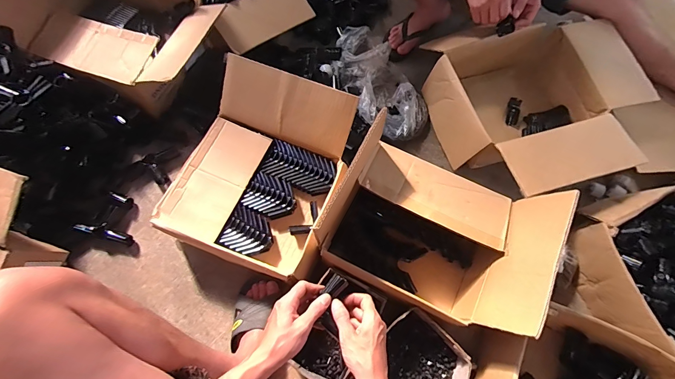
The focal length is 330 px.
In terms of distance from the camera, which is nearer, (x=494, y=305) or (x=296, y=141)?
(x=494, y=305)

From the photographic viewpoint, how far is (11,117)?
686mm

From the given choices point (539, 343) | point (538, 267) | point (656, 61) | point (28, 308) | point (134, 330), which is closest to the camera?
point (28, 308)

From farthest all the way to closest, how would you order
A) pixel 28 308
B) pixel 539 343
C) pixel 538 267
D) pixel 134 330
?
pixel 539 343, pixel 538 267, pixel 134 330, pixel 28 308

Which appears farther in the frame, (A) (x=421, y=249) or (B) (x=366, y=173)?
(A) (x=421, y=249)

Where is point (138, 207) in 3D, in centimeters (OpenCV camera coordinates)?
(-48.6, 4.5, 81.1)

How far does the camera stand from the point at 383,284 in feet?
2.193

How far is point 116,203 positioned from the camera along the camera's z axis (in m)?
0.789

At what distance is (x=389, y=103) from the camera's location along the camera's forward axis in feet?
3.057

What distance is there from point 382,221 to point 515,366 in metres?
0.367

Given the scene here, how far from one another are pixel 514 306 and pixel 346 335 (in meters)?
0.282

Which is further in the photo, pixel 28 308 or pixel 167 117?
pixel 167 117

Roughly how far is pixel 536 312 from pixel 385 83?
683mm

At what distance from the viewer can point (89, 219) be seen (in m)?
0.776

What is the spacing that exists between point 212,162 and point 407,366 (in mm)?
599

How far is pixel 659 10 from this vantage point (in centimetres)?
97.8

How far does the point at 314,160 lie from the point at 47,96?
1.958 feet

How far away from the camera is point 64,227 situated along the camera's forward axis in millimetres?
746

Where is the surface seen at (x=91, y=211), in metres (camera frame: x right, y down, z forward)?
(-0.580, 0.053, 0.785)

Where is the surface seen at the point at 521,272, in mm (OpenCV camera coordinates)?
(313, 142, 566)

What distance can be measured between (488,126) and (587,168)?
0.254 m

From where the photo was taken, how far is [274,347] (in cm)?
46.4

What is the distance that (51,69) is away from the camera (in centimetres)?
75.7
